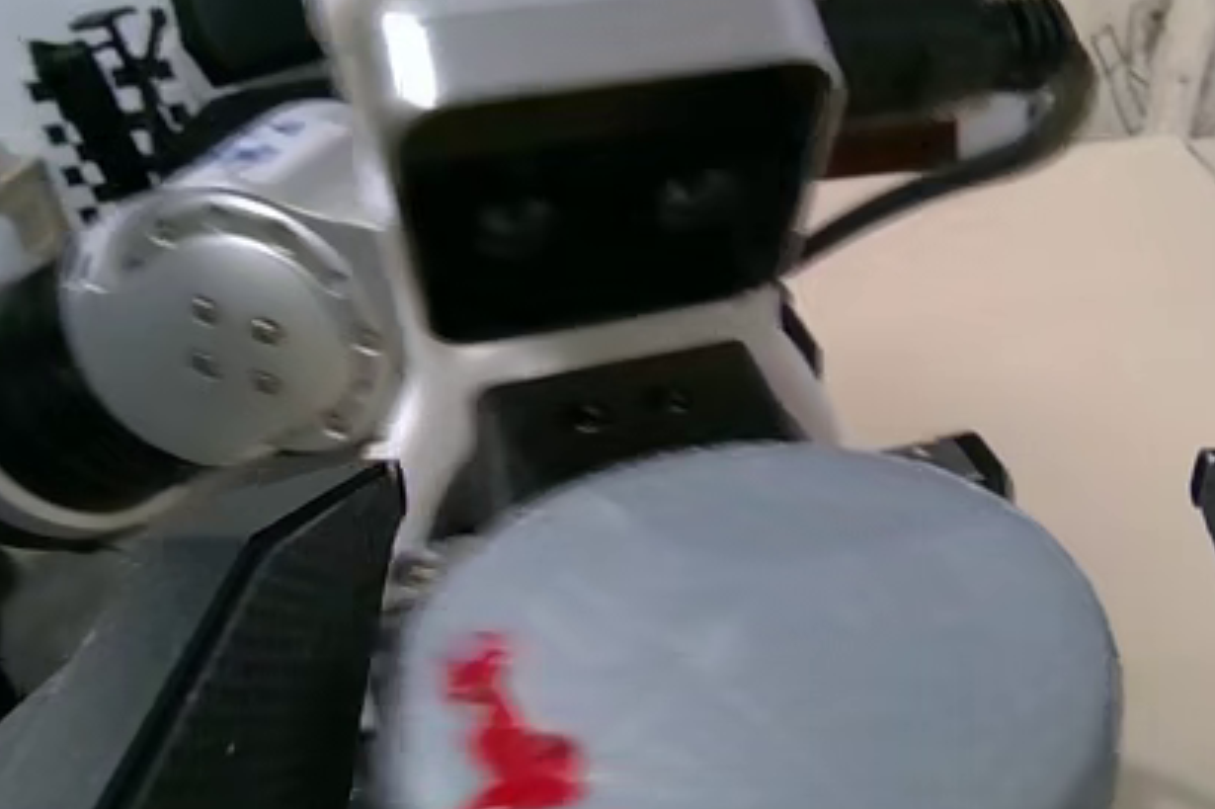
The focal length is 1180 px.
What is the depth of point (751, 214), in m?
0.121
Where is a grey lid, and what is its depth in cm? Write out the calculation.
Position in the image: (828, 674)
Edges: (392, 745), (1115, 745)
Size in the image = 1115 − 392 = 723 px
True size ≈ 4.4 cm
Distance = focal length × true size ÷ size in the image = 1180 × 4.4 ÷ 723 = 7.2 cm
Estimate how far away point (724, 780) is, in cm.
6.5
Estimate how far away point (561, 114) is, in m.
0.101
